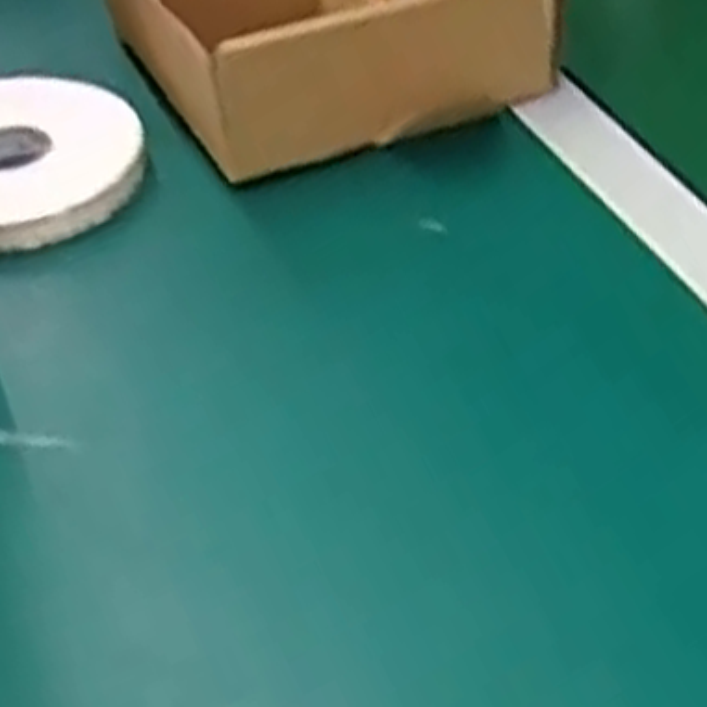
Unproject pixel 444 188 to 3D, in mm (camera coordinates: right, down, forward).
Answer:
(45, -80, 691)

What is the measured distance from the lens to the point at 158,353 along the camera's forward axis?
62.3 centimetres

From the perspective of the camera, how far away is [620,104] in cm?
166.5

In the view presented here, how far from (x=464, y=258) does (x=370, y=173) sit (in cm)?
9.2

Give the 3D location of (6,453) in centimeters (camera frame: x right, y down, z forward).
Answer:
(-14.0, 4.1, 58.1)

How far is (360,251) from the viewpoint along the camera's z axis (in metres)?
0.668

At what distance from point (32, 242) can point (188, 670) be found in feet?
0.865

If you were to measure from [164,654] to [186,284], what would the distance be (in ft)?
0.700

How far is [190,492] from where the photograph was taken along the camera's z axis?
572 mm

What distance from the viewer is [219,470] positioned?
0.582 meters

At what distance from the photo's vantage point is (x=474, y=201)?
0.679m

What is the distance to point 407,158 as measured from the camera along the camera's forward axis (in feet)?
2.381

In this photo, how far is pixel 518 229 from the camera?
66.5 centimetres

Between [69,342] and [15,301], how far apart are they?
43 mm

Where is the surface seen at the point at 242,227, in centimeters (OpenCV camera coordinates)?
(-5.3, -6.1, 69.7)

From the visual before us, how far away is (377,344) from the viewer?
2.079ft

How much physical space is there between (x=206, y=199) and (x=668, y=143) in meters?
1.086

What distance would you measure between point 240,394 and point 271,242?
0.107 meters
